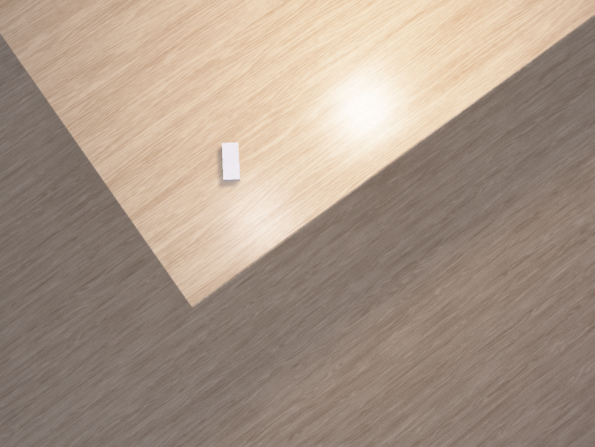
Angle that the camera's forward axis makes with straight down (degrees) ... 6
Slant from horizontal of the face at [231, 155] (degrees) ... 0
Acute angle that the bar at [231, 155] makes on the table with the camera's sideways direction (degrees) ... 87
